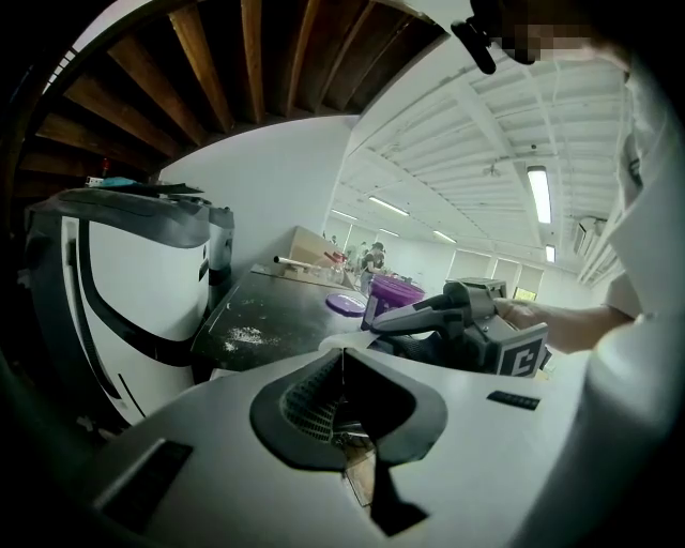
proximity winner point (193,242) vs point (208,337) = point (208,337)
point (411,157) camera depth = 78.8 in
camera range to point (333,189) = 62.4 in
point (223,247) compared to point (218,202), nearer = point (223,247)
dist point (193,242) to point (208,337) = 12.4 in
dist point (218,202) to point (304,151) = 36.4 in
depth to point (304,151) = 52.4 in
